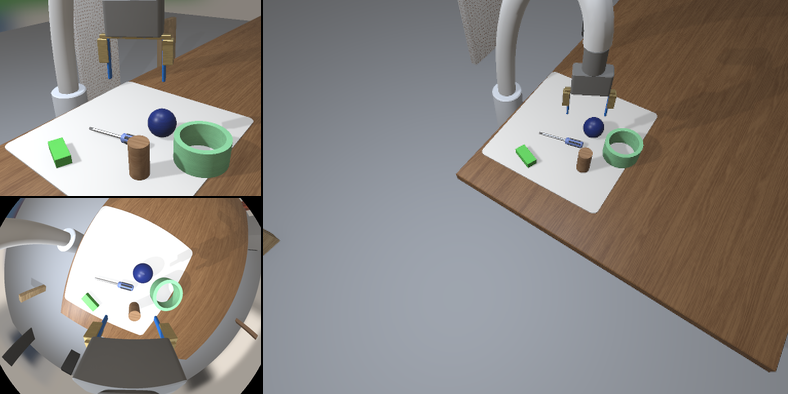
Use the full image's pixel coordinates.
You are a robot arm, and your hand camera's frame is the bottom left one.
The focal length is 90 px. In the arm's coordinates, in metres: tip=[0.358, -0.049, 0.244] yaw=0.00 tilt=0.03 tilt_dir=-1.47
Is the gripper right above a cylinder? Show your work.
Cylinder: pixel (134, 312)
Spot straight below the gripper: (131, 293)
Gap right in the picture ≈ 0.010 m
Gap up in the picture ≈ -0.035 m
Picture right, in the arm's axes = (cos(yaw), sin(yaw)) = (cos(0.00), sin(0.00)) = (1.000, 0.000)
Picture up, in the arm's axes = (-sin(yaw), cos(yaw)) = (0.000, 1.000)
Move = gap right × picture right + gap up × picture up = 0.010 × (1.000, 0.000) + (-0.035) × (0.000, 1.000) = (0.010, -0.035) m
Goal = tip + move = (0.358, -0.049) + (0.010, -0.035) = (0.368, -0.084) m
Distance to move = √(0.010² + (-0.035)²) = 0.036 m
Lined up (within 0.02 m)? 0.036 ≥ 0.02, so no
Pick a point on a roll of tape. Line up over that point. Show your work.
Roll of tape: pixel (173, 298)
Spot straight below the gripper: (131, 293)
Gap right in the picture ≈ 0.142 m
Gap up in the picture ≈ -0.010 m
Picture right, in the arm's axes = (cos(yaw), sin(yaw)) = (cos(0.00), sin(0.00)) = (1.000, 0.000)
Picture up, in the arm's axes = (-sin(yaw), cos(yaw)) = (0.000, 1.000)
Move = gap right × picture right + gap up × picture up = 0.142 × (1.000, 0.000) + (-0.010) × (0.000, 1.000) = (0.142, -0.010) m
Goal = tip + move = (0.358, -0.049) + (0.142, -0.010) = (0.500, -0.059) m
Distance to move = √(0.142² + (-0.010)²) = 0.142 m
Lined up before moving (within 0.02 m)? 0.142 ≥ 0.02, so no
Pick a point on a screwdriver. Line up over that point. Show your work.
Screwdriver: pixel (119, 285)
Spot straight below the gripper: (131, 293)
Gap right in the picture ≈ -0.034 m
Gap up in the picture ≈ 0.030 m
Picture right, in the arm's axes = (cos(yaw), sin(yaw)) = (cos(0.00), sin(0.00)) = (1.000, 0.000)
Picture up, in the arm's axes = (-sin(yaw), cos(yaw)) = (0.000, 1.000)
Move = gap right × picture right + gap up × picture up = -0.034 × (1.000, 0.000) + 0.030 × (0.000, 1.000) = (-0.034, 0.030) m
Goal = tip + move = (0.358, -0.049) + (-0.034, 0.030) = (0.324, -0.019) m
Distance to move = √((-0.034)² + 0.030²) = 0.045 m
Lined up before moving (within 0.02 m)? 0.045 ≥ 0.02, so no
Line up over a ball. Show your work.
Ball: pixel (142, 273)
Spot straight below the gripper: (131, 293)
Gap right in the picture ≈ 0.028 m
Gap up in the picture ≈ 0.069 m
Picture right, in the arm's axes = (cos(yaw), sin(yaw)) = (cos(0.00), sin(0.00)) = (1.000, 0.000)
Picture up, in the arm's axes = (-sin(yaw), cos(yaw)) = (0.000, 1.000)
Move = gap right × picture right + gap up × picture up = 0.028 × (1.000, 0.000) + 0.069 × (0.000, 1.000) = (0.028, 0.069) m
Goal = tip + move = (0.358, -0.049) + (0.028, 0.069) = (0.386, 0.020) m
Distance to move = √(0.028² + 0.069²) = 0.074 m
Lined up before moving (within 0.02 m)? 0.074 ≥ 0.02, so no
